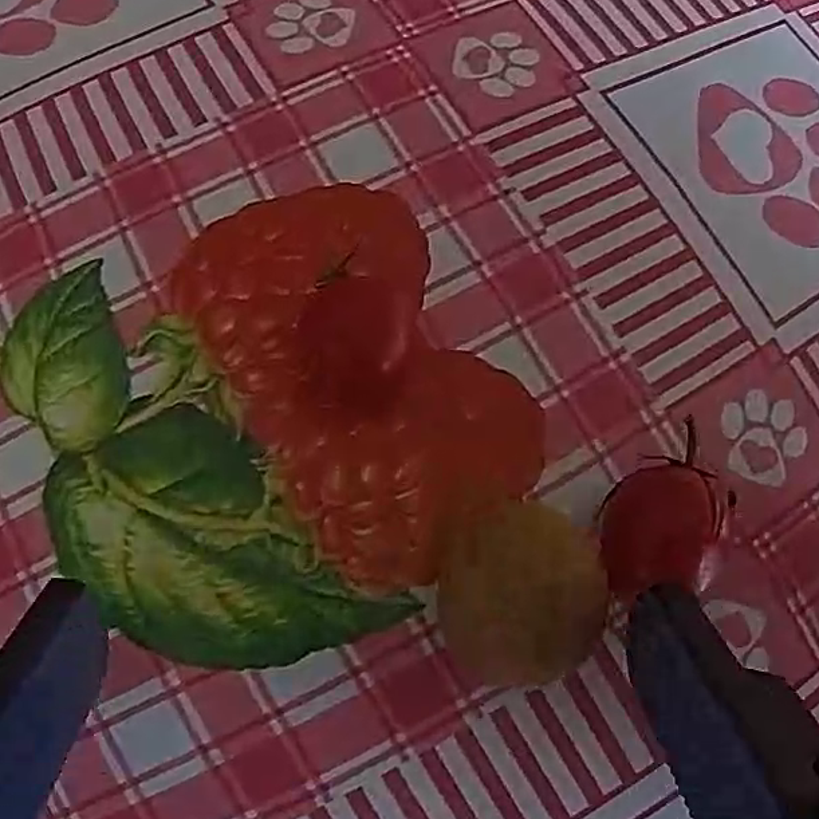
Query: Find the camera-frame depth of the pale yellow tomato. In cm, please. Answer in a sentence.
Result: The depth is 11.3cm.
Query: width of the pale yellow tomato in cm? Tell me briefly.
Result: The pale yellow tomato: about 2.5cm.
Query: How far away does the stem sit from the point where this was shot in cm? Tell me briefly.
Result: Looks like 14.1cm.
